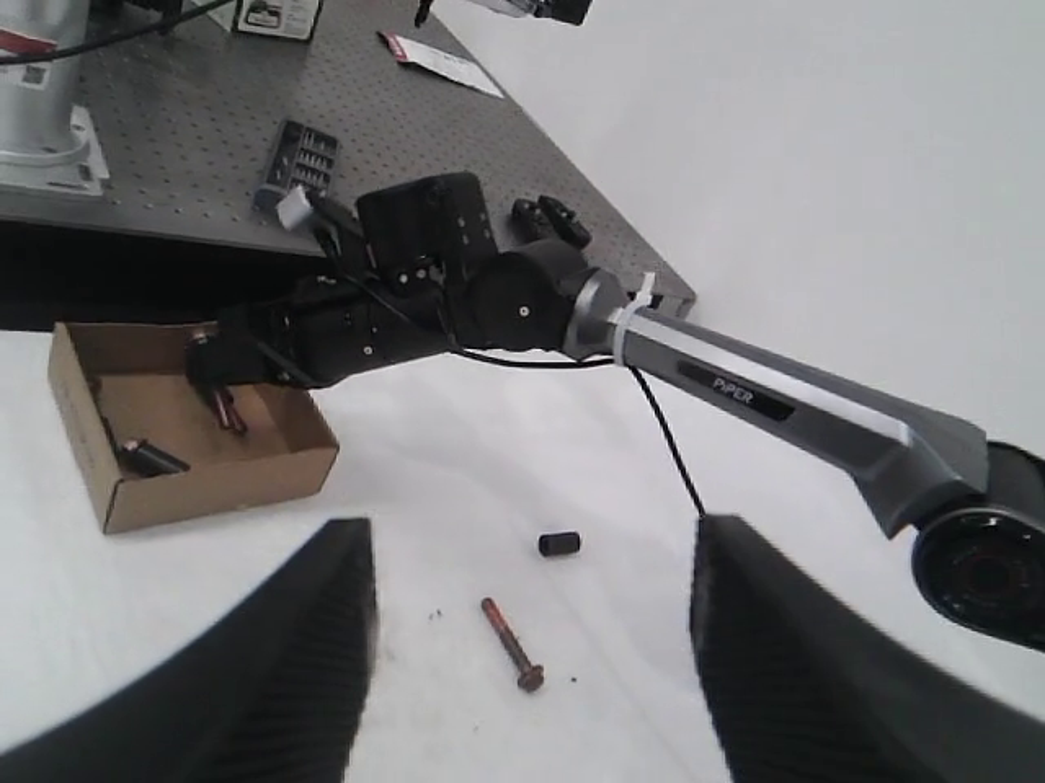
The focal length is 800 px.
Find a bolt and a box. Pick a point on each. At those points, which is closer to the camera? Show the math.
Bolt: pixel (531, 676), depth: about 53.8 cm
Box: pixel (115, 371), depth: about 59.5 cm
Comparison: 53.8 < 59.5
Closer: bolt
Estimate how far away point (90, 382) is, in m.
0.569
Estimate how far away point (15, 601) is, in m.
0.442
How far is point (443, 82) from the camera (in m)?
1.320
